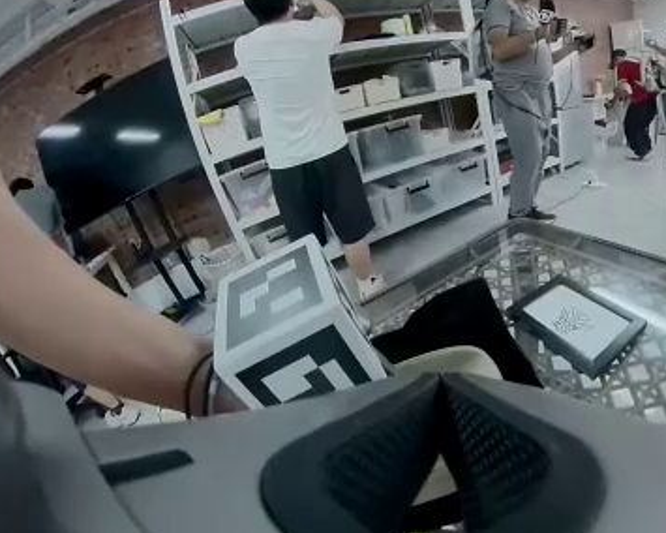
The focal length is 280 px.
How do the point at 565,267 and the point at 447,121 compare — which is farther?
the point at 447,121

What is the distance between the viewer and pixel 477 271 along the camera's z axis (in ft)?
1.492

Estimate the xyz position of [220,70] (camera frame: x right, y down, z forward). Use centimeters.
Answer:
(-95.9, -141.3, 193.4)

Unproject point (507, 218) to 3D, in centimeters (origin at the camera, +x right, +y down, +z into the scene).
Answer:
(130.7, -35.5, 183.1)

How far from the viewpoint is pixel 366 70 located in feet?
6.675

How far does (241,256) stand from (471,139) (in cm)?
189.1

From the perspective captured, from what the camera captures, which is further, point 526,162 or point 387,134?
point 387,134

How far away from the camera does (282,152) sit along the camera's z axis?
4.211 ft

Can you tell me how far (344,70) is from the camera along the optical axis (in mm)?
2012

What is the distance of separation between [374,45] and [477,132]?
1.134 m

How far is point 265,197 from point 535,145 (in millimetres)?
1715

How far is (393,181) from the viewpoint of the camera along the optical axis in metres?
1.986

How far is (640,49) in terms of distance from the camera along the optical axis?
5.549 ft

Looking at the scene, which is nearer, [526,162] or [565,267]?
[565,267]

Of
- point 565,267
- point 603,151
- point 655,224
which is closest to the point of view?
point 565,267

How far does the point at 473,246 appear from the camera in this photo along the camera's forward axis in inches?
20.21

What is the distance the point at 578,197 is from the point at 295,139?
2209mm

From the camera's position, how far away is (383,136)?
174.1cm

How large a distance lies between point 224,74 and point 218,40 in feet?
2.197

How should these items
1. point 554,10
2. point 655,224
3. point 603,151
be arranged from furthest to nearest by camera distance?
point 603,151
point 554,10
point 655,224

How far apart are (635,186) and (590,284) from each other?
2.539 m

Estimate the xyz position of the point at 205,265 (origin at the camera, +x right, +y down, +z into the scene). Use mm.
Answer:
(-869, 5, 2000)

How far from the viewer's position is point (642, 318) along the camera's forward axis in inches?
7.87
